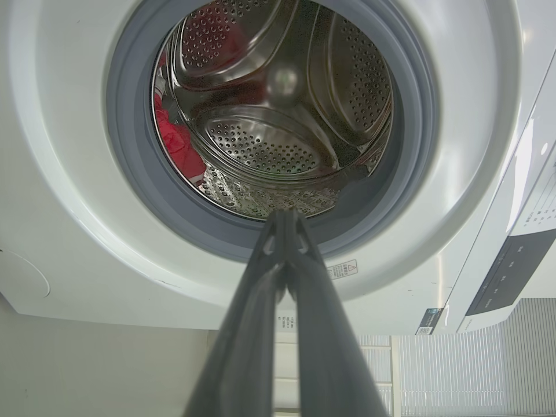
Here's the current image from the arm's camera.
farther item, the clothes at [174, 136] vs the spot at [504, 243]: The clothes at [174, 136].
more distant: the spot at [551, 148] or the spot at [3, 299]: The spot at [3, 299].
dist the clothes at [174, 136] to the spot at [3, 299]: 0.424 m.
the spot at [545, 225] z-depth: 0.331 m.
true distance the spot at [504, 243] to the spot at [137, 72]: 0.461 m.
the spot at [378, 262] range from camera: 0.386 m.
the spot at [551, 148] distance from the spot at [377, 299]: 0.269 m.
